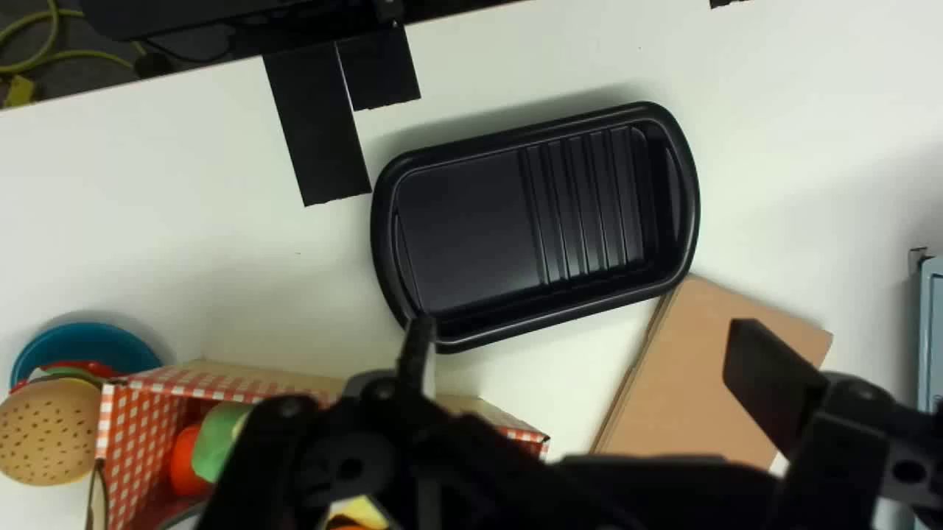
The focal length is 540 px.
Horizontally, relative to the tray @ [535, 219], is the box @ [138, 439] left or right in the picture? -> left
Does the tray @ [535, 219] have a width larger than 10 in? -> nope
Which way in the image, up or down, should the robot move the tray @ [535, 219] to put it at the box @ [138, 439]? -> down
